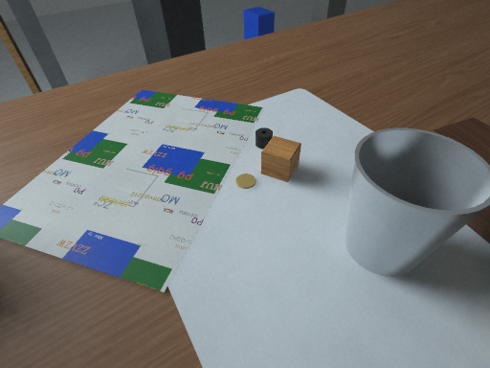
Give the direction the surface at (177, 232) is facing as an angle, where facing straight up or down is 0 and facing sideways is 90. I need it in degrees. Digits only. 0
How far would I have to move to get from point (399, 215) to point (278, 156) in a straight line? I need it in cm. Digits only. 14
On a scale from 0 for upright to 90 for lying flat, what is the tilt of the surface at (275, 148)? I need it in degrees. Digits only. 90
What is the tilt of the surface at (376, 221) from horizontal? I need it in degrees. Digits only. 82
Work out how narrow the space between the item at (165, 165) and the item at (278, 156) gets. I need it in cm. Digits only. 3
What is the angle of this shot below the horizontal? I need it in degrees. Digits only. 44
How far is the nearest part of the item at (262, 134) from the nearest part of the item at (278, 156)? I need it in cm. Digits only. 2
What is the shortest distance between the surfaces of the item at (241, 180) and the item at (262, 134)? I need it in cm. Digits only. 5
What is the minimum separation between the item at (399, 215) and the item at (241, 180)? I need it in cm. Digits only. 10
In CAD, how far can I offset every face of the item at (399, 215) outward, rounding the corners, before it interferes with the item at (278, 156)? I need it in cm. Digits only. 7
